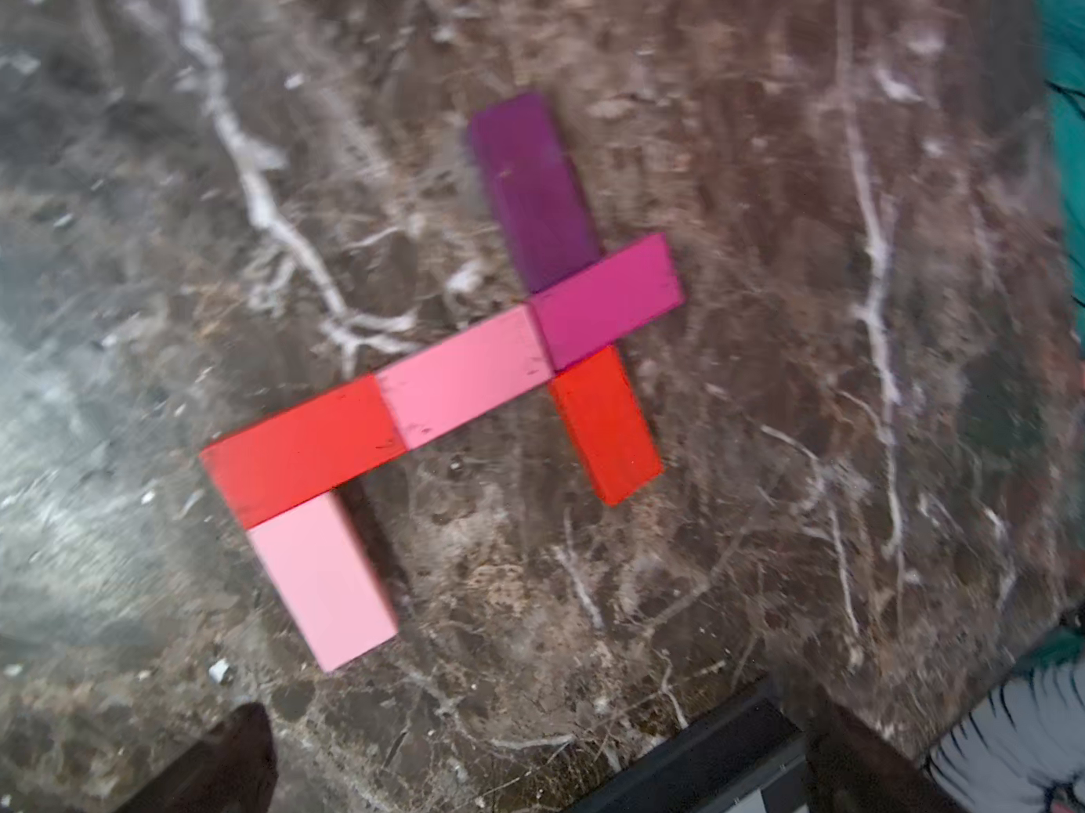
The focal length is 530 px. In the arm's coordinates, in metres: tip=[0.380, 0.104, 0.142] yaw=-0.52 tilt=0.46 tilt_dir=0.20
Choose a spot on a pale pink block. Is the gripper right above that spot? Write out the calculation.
Pale pink block: pixel (324, 579)
Spot straight below the gripper: (427, 506)
Offset right in the picture ≈ -0.040 m
Offset up in the picture ≈ -0.018 m
Picture right, in the arm's axes = (cos(yaw), sin(yaw)) = (cos(-0.52), sin(-0.52)) = (0.868, -0.497)
Picture up, in the arm's axes = (-sin(yaw), cos(yaw)) = (0.497, 0.868)
Move = offset right × picture right + offset up × picture up = -0.040 × (0.868, -0.497) + (-0.018) × (0.497, 0.868) = (-0.044, 0.004) m
New position = tip + move = (0.380, 0.104) + (-0.044, 0.004) = (0.336, 0.108) m
Length of the move = √((-0.044)² + 0.004²) = 0.044 m
Lined up (within 0.02 m)? 0.044 ≥ 0.02, so no
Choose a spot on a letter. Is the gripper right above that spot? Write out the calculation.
Letter: pixel (465, 376)
Spot straight below the gripper: (427, 506)
Offset right in the picture ≈ 0.013 m
Offset up in the picture ≈ 0.050 m
Picture right, in the arm's axes = (cos(yaw), sin(yaw)) = (cos(-0.52), sin(-0.52)) = (0.868, -0.497)
Picture up, in the arm's axes = (-sin(yaw), cos(yaw)) = (0.497, 0.868)
Move = offset right × picture right + offset up × picture up = 0.013 × (0.868, -0.497) + 0.050 × (0.497, 0.868) = (0.036, 0.037) m
New position = tip + move = (0.380, 0.104) + (0.036, 0.037) = (0.416, 0.141) m
Length of the move = √(0.036² + 0.037²) = 0.052 m
Lined up (within 0.02 m)? 0.052 ≥ 0.02, so no
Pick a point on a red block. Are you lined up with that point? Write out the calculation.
Red block: pixel (602, 423)
Spot straight below the gripper: (427, 506)
Offset right in the picture ≈ 0.070 m
Offset up in the picture ≈ 0.031 m
Picture right, in the arm's axes = (cos(yaw), sin(yaw)) = (cos(-0.52), sin(-0.52)) = (0.868, -0.497)
Picture up, in the arm's axes = (-sin(yaw), cos(yaw)) = (0.497, 0.868)
Move = offset right × picture right + offset up × picture up = 0.070 × (0.868, -0.497) + 0.031 × (0.497, 0.868) = (0.076, -0.008) m
New position = tip + move = (0.380, 0.104) + (0.076, -0.008) = (0.456, 0.096) m
Length of the move = √(0.076² + (-0.008)²) = 0.076 m
Lined up (within 0.02 m)? 0.076 ≥ 0.02, so no
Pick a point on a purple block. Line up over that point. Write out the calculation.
Purple block: pixel (532, 188)
Spot straight below the gripper: (427, 506)
Offset right in the picture ≈ 0.037 m
Offset up in the picture ≈ 0.114 m
Picture right, in the arm's axes = (cos(yaw), sin(yaw)) = (cos(-0.52), sin(-0.52)) = (0.868, -0.497)
Picture up, in the arm's axes = (-sin(yaw), cos(yaw)) = (0.497, 0.868)
Move = offset right × picture right + offset up × picture up = 0.037 × (0.868, -0.497) + 0.114 × (0.497, 0.868) = (0.089, 0.081) m
New position = tip + move = (0.380, 0.104) + (0.089, 0.081) = (0.469, 0.185) m
Length of the move = √(0.089² + 0.081²) = 0.120 m
Lined up before the move (within 0.02 m)? 0.120 ≥ 0.02, so no
